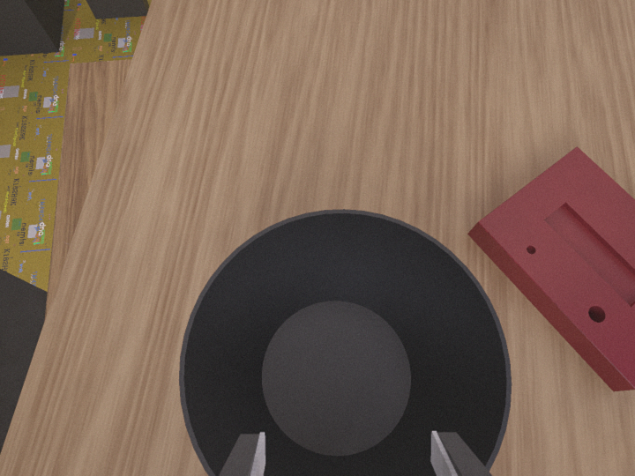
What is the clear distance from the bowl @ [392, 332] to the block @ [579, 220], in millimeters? 68 millimeters
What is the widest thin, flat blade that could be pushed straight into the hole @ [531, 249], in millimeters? 6 millimeters
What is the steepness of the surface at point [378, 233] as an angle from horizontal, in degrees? 77 degrees
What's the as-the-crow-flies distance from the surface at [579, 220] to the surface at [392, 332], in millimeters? 146 millimeters
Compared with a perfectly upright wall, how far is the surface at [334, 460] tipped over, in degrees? 31 degrees
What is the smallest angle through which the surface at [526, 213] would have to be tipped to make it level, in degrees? 0 degrees
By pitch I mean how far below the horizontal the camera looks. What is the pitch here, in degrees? 69 degrees
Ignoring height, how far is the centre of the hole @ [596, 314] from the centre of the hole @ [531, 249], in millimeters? 53 millimeters
